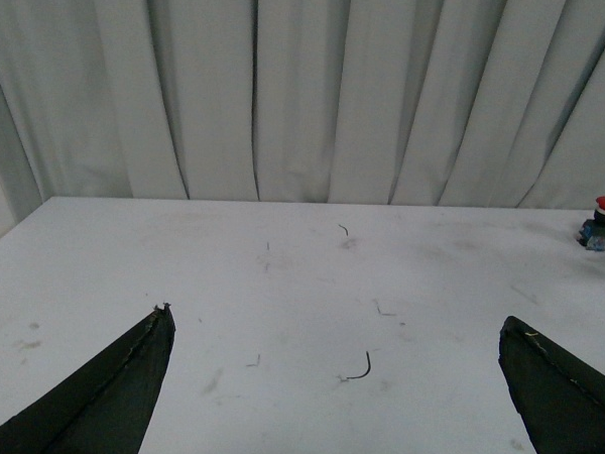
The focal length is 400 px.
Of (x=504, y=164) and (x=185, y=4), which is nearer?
(x=185, y=4)

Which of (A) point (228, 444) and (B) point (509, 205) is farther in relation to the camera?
(B) point (509, 205)

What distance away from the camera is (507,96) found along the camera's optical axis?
0.574 metres

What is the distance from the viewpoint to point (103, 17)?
51.2cm

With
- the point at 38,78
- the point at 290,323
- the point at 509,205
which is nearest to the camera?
the point at 290,323

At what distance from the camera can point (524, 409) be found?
91 mm

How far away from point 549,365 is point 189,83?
57.8 centimetres

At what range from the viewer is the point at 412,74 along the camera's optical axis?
57.0 centimetres

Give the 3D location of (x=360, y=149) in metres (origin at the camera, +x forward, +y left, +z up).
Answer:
(0.630, -0.090, 0.120)

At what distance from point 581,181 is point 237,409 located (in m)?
0.656

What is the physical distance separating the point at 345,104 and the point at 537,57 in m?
0.263

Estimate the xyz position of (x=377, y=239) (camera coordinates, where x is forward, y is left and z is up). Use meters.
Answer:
(0.611, -0.113, -0.019)

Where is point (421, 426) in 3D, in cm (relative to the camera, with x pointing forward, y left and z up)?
(35.3, -10.5, -17.5)

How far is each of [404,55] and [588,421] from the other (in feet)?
1.804

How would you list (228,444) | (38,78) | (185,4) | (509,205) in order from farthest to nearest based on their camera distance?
(509,205), (38,78), (185,4), (228,444)

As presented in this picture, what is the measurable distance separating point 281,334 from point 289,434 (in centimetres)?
11.6

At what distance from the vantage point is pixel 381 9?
20.22 inches

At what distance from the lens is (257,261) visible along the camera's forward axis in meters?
0.553

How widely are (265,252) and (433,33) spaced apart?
0.377 metres

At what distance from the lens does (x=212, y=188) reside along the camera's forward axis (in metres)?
0.680

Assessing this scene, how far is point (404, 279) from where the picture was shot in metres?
0.533

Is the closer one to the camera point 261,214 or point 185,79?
point 185,79

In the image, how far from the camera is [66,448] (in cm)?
6.1
